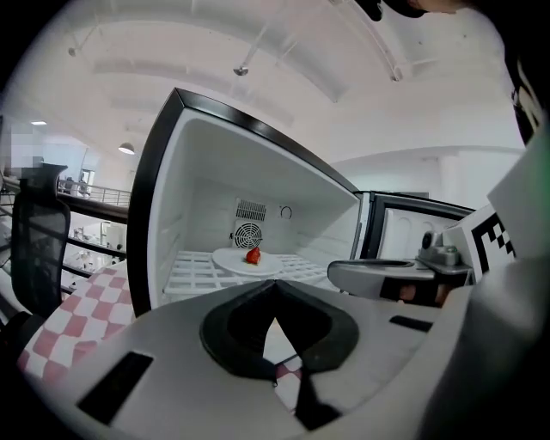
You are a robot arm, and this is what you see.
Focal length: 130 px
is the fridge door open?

yes, it's open

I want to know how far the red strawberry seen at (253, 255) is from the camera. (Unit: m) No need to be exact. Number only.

0.26

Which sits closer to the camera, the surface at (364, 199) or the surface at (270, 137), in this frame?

surface at (270, 137)

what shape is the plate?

round

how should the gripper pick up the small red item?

gently, with a light grip so it isn't crushed

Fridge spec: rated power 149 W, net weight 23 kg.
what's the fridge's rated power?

The fridge's rated power is 149 W.

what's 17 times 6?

102

